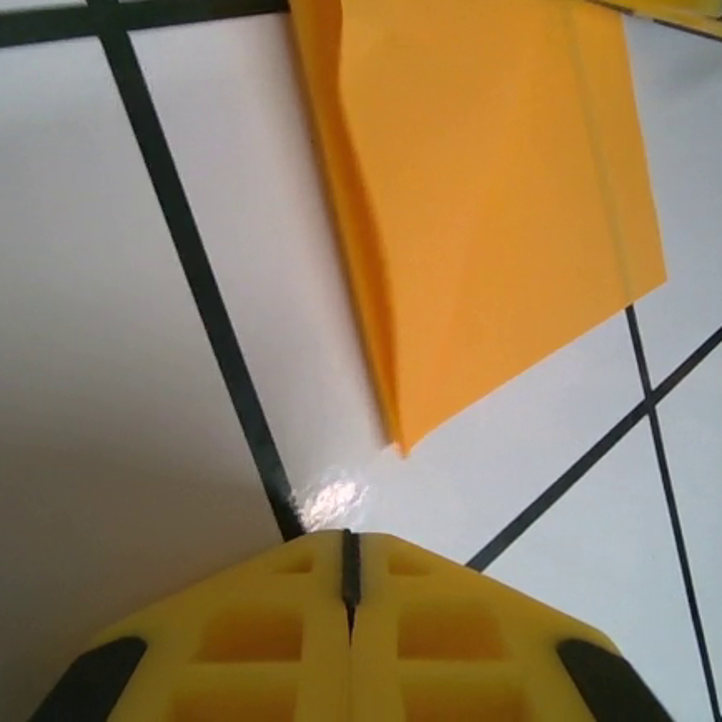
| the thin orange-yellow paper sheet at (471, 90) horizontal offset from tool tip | 2.2 cm to the right. |
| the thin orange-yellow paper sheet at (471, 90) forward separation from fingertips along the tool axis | 5.6 cm. |
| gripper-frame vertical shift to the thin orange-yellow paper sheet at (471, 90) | 5.8 cm up. |
